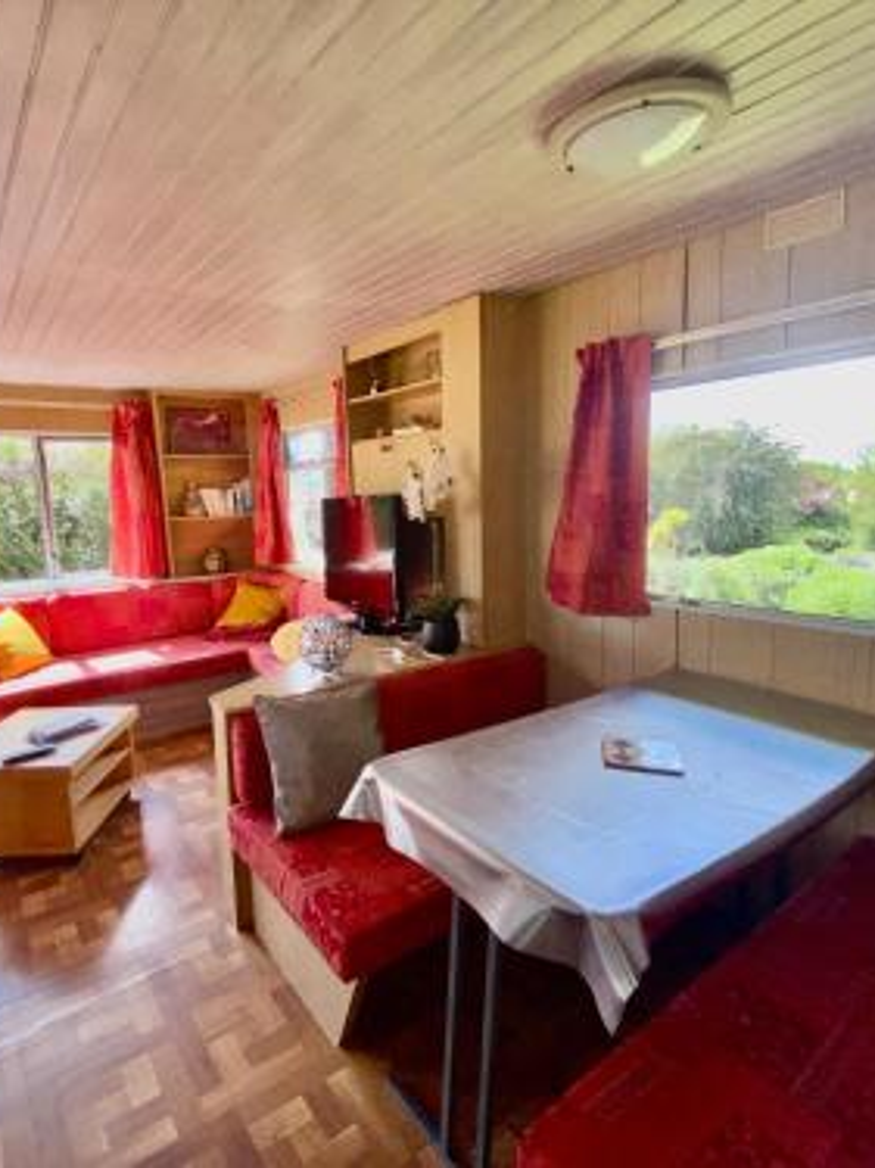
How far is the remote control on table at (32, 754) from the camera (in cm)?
255.7
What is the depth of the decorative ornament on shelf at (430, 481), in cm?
277.5
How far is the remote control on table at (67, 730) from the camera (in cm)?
278.9
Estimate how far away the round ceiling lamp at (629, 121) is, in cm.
126.7
